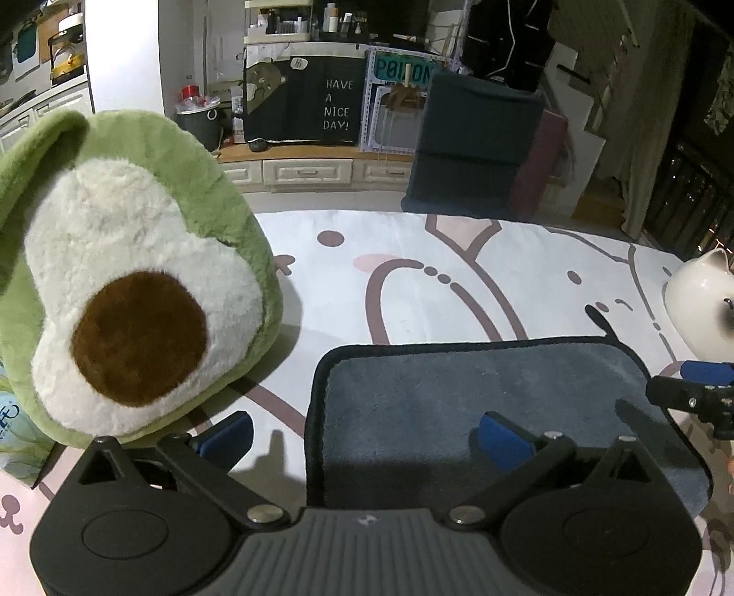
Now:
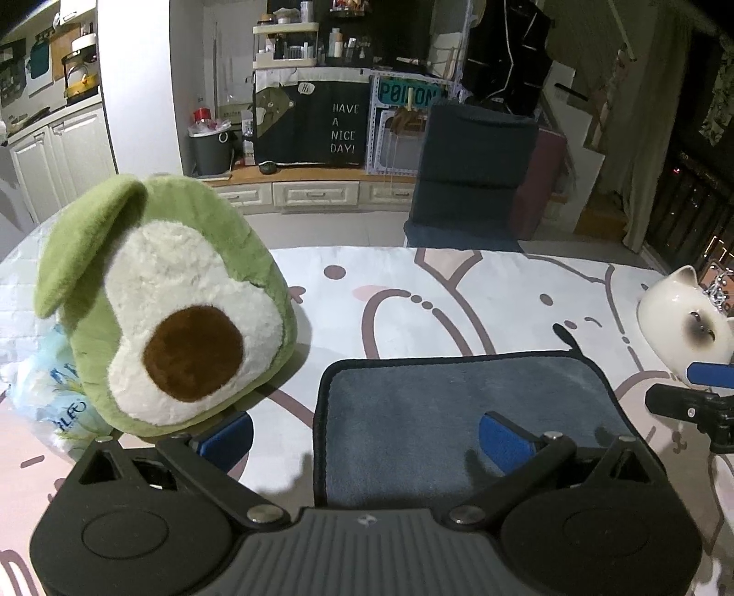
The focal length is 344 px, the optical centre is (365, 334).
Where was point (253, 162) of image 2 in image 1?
[243, 139]
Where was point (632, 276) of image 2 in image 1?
[653, 258]
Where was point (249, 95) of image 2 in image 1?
[239, 72]
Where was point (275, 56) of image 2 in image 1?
[268, 31]
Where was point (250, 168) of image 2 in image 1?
[240, 146]
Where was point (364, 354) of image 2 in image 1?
[369, 338]
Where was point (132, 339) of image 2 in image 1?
[58, 321]
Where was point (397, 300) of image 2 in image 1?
[408, 272]
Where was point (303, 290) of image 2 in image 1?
[292, 259]
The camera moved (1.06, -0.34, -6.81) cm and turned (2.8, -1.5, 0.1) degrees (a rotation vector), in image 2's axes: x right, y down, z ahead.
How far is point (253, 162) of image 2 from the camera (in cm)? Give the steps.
Same point in image 1: (243, 139)
Lens distortion: too large to triangulate
Estimated depth ≈ 172.1 cm
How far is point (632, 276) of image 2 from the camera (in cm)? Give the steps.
Same point in image 1: (653, 258)
Lens distortion: too large to triangulate
Estimated depth ≈ 46.7 cm
